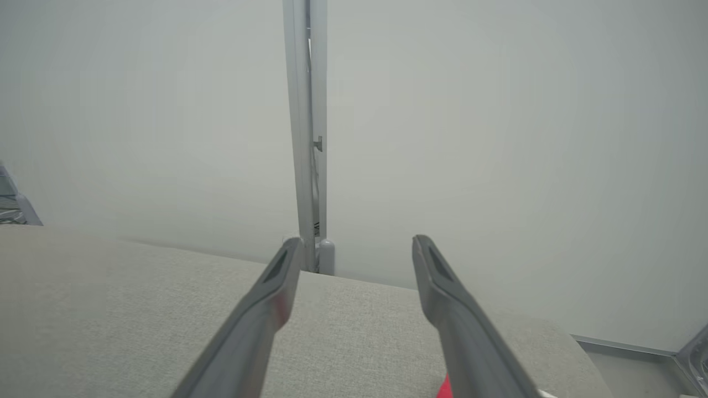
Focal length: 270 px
Could you estimate how far pixel (430,16) is from the camera? 42 centimetres.
depth of pixel (359,95) 49 centimetres.
distance camera pixel (341,40) 46 centimetres.
Give me the range from the camera to pixel (568,99). 42 centimetres.
